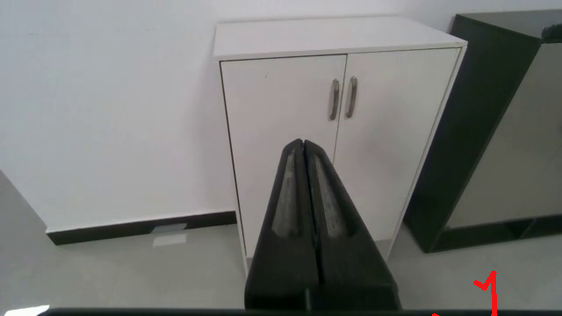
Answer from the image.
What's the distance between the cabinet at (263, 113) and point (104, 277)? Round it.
103cm.
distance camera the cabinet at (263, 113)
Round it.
77cm.
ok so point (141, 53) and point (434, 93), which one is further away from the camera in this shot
Point (141, 53).
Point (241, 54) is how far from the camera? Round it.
67cm.
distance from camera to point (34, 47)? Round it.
88cm.
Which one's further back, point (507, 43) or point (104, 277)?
Point (104, 277).
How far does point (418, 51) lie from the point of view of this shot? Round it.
71cm.
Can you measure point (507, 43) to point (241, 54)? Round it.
74cm.
